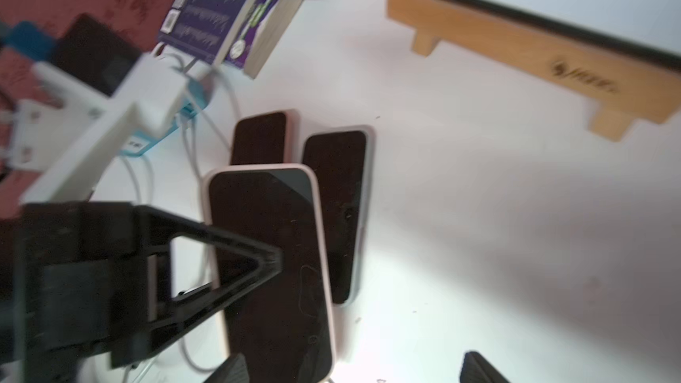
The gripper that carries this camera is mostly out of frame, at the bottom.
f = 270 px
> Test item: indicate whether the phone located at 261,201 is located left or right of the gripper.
left
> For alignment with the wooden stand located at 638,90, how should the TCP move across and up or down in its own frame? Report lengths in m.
0.140 m right; 0.082 m up
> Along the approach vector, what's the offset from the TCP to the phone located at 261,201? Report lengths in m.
approx. 0.103 m
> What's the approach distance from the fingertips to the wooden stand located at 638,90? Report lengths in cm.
approx. 8.1 cm
